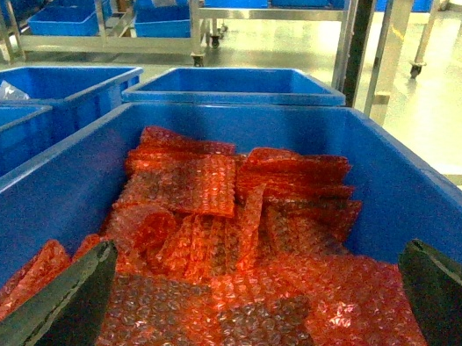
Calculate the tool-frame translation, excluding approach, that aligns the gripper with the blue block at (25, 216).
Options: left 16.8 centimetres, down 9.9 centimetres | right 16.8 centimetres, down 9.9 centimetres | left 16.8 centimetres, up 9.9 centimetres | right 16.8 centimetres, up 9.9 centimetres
left 16.8 centimetres, down 9.9 centimetres
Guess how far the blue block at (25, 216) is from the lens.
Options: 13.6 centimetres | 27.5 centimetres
27.5 centimetres
